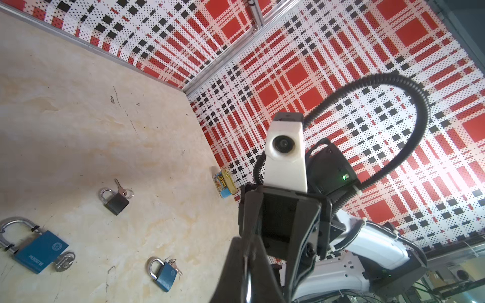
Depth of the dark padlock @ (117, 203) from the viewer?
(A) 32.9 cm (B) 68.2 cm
A
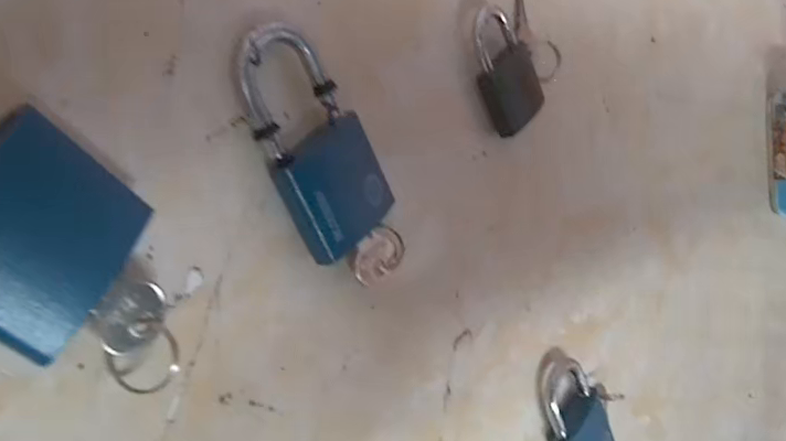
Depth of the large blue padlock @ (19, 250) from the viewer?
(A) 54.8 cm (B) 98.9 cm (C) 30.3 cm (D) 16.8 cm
D
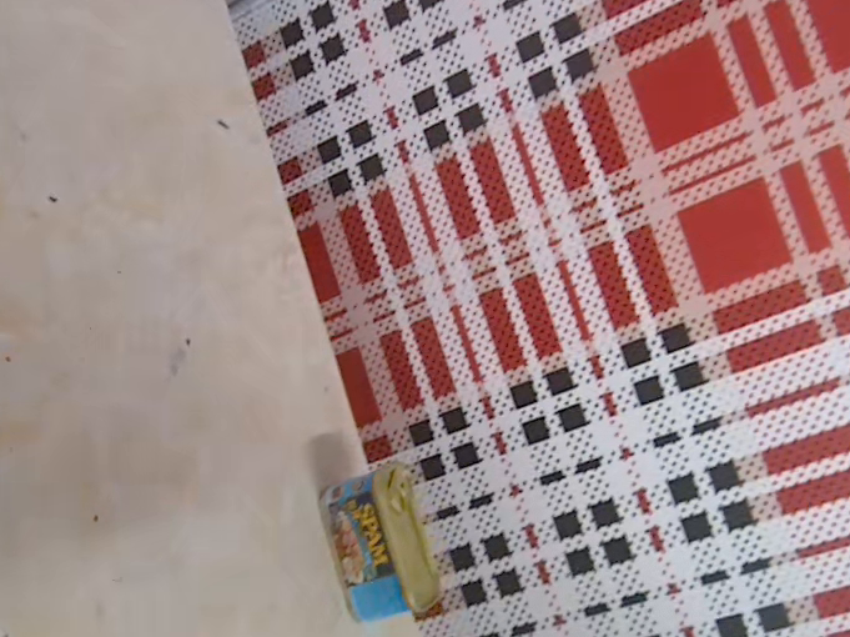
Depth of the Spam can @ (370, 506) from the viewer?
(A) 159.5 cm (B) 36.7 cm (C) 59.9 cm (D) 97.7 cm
C
